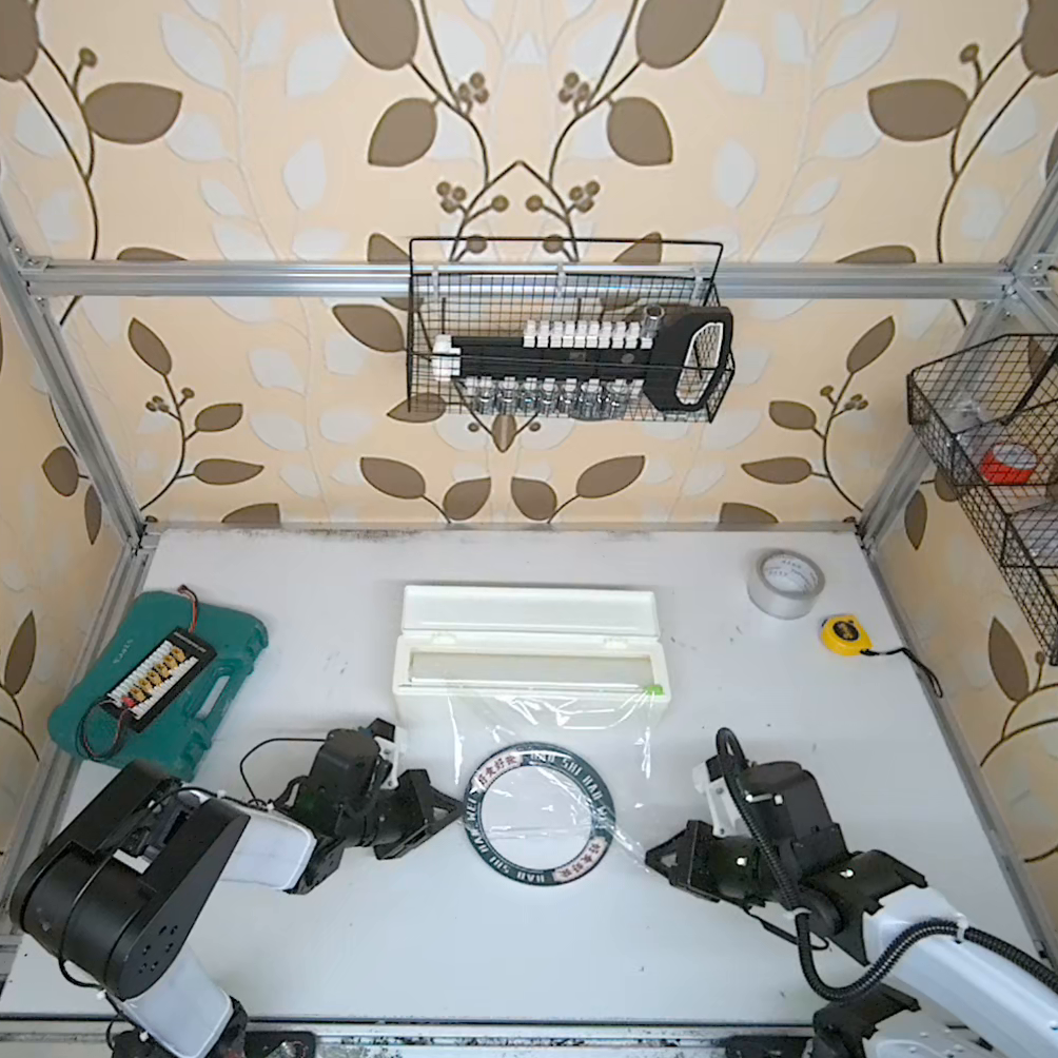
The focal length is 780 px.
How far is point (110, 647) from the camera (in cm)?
102.1
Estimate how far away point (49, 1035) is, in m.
0.79
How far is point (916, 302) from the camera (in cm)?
97.8
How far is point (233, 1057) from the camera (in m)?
0.67
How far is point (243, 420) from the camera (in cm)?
111.8
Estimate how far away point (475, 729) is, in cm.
93.3
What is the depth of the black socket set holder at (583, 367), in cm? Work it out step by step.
Edges: (583, 321), (583, 413)
Physical size ≈ 10.4 cm
Apparent size = 413 - 321 = 92 px
Distance from the camera = focal length × physical size / apparent size = 780 × 10.4 / 92 = 88.2 cm
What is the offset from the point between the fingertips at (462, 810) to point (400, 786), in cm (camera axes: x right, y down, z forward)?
-6.7, -4.4, -6.7
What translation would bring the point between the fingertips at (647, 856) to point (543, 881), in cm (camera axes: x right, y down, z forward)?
-11.4, 3.1, 0.9
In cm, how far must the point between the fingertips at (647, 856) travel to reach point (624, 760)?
12.2
